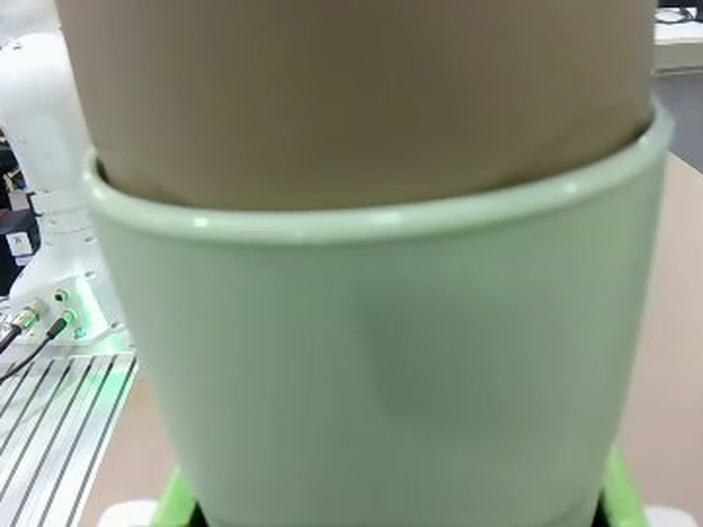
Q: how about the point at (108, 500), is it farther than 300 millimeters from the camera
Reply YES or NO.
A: YES
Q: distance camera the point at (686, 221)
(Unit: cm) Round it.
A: 65
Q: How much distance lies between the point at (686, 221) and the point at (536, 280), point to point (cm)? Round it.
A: 67
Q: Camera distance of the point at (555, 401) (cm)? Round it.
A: 8
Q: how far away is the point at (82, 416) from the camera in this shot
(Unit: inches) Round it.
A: 29
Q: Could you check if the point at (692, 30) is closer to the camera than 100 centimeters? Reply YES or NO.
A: NO
